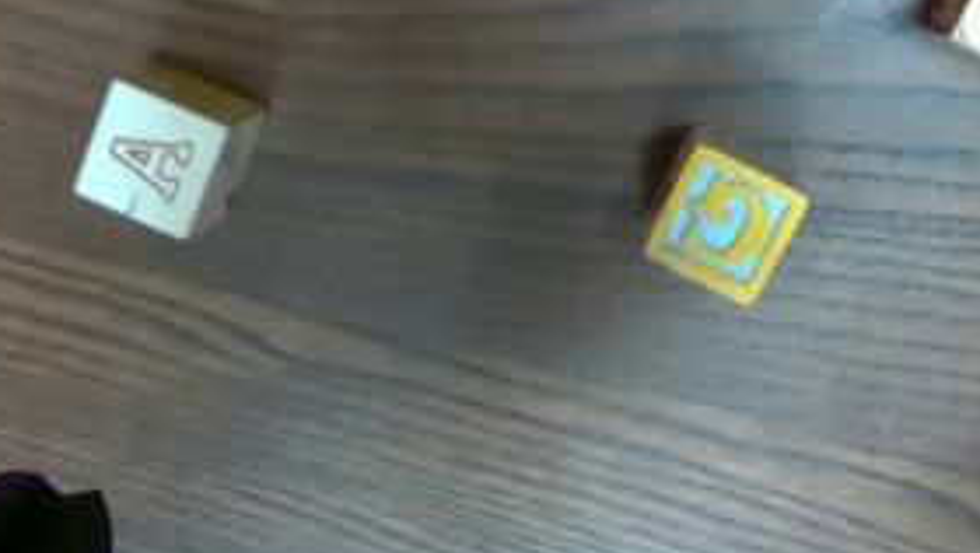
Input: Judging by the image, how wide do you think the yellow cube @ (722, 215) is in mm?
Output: Edge to edge, the yellow cube @ (722, 215) spans 30 mm.
